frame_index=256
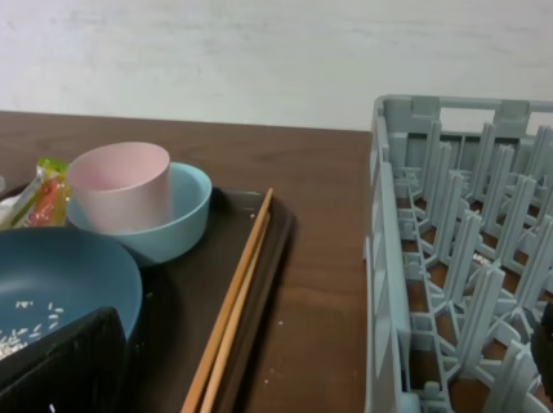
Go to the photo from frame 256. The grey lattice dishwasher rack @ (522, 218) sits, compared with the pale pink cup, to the right in the photo.
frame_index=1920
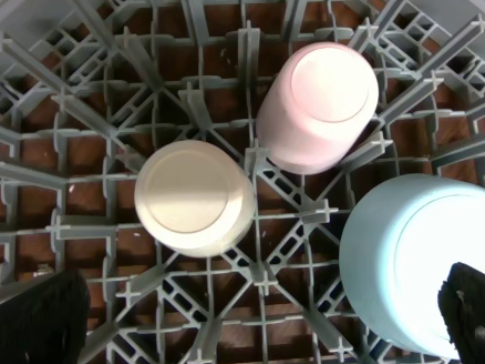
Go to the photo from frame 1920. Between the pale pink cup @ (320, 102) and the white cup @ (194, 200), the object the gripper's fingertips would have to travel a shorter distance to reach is the white cup.
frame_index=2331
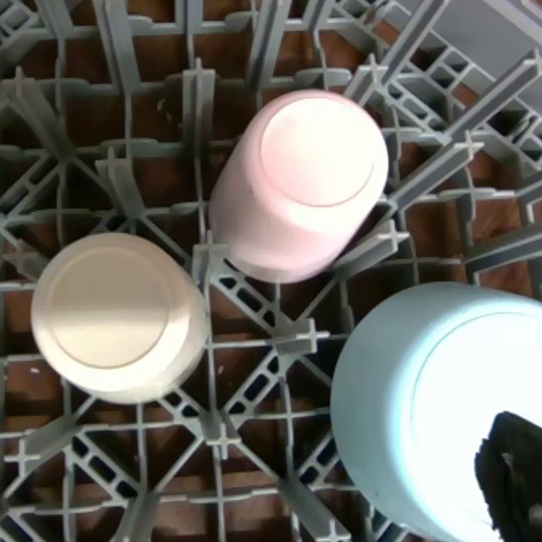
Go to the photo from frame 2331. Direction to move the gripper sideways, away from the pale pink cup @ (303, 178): left.
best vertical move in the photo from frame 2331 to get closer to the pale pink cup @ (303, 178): up
